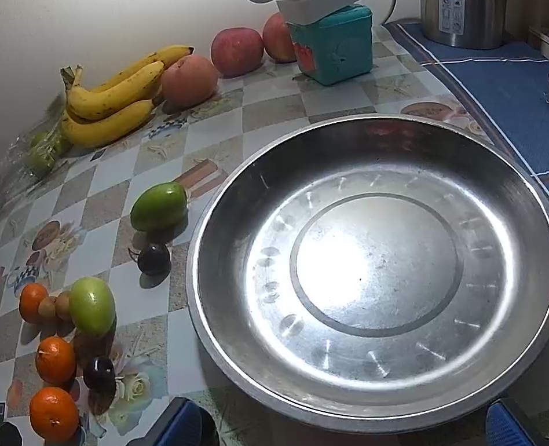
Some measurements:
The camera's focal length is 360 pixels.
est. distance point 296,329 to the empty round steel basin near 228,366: 5.3 centimetres
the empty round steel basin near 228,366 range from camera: 16.8 centimetres
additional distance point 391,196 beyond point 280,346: 5.4 centimetres
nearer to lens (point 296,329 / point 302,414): Point 302,414
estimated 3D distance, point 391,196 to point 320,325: 11.3 centimetres
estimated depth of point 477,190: 22.9 centimetres
